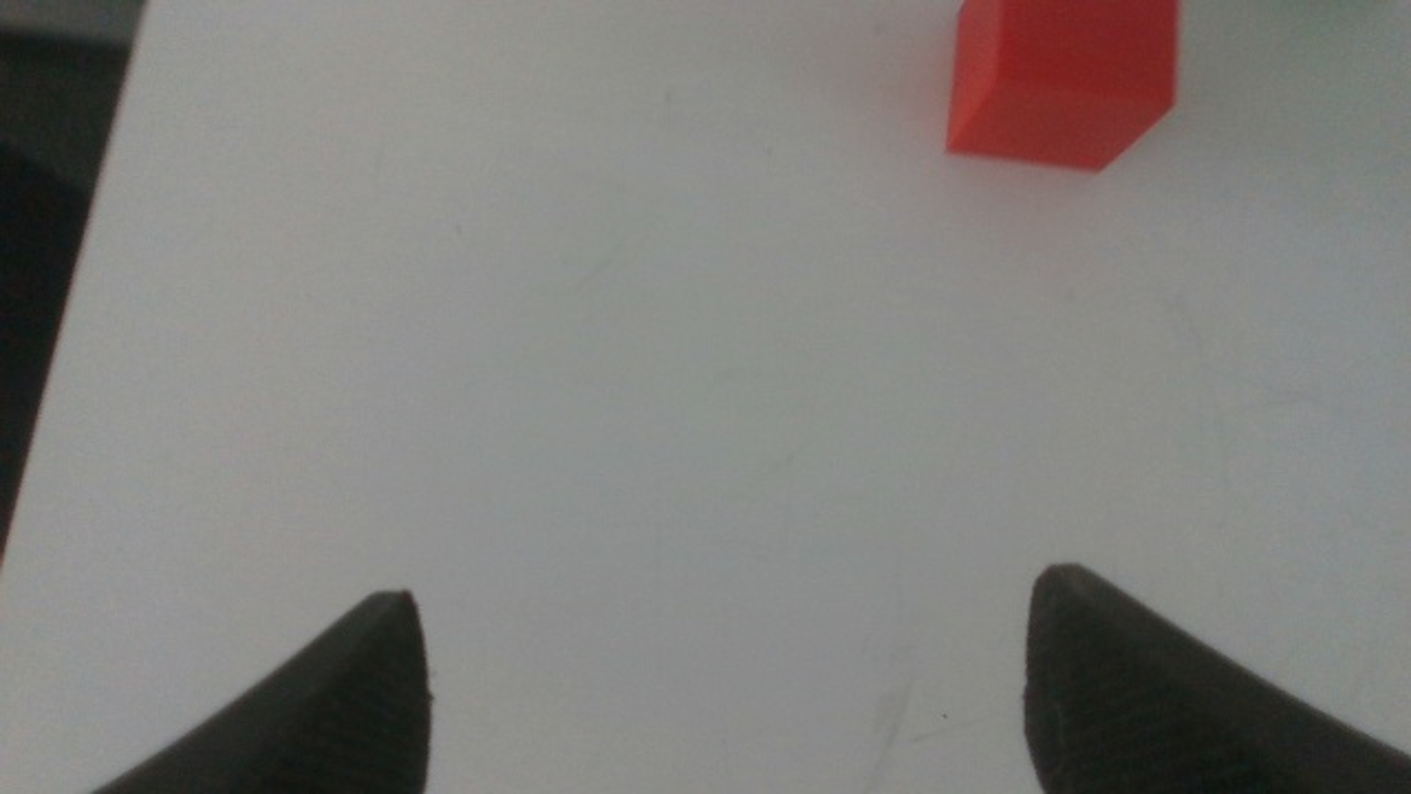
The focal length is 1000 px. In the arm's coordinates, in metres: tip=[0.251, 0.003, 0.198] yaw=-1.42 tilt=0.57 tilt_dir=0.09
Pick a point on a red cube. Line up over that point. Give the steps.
Red cube: pixel (1065, 80)
Going straight down, the gripper lands at: (709, 611)
Offset right in the picture ≈ 0.098 m
Offset up in the picture ≈ 0.135 m
Picture right, in the arm's axes = (cos(yaw), sin(yaw)) = (cos(-1.42), sin(-1.42)) = (0.150, -0.989)
Picture up, in the arm's axes = (-sin(yaw), cos(yaw)) = (0.989, 0.150)
Move = offset right * picture right + offset up * picture up = 0.098 * (0.150, -0.989) + 0.135 * (0.989, 0.150) = (0.148, -0.077) m
New position = tip + move = (0.251, 0.003) + (0.148, -0.077) = (0.399, -0.074) m
Length of the move = sqrt(0.148^2 + (-0.077)^2) = 0.167 m
Already lined up (within 0.02 m)? 0.167 >= 0.02, so no
